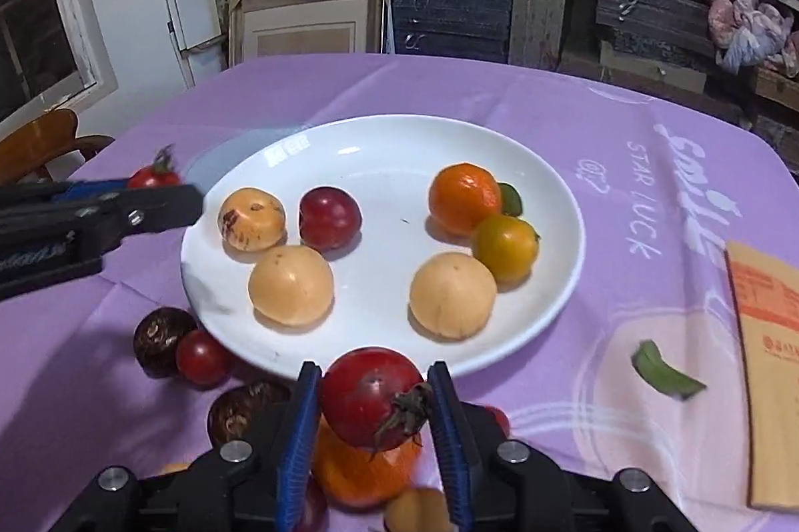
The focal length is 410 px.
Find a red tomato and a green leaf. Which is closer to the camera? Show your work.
Red tomato: pixel (373, 405), depth ≈ 10.7 cm
Green leaf: pixel (647, 363), depth ≈ 18.8 cm
Comparison: 10.7 < 18.8
Closer: red tomato
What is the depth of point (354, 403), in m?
0.108
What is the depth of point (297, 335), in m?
0.225
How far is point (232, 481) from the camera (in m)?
0.066
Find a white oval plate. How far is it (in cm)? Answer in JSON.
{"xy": [384, 161], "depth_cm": 33.6}
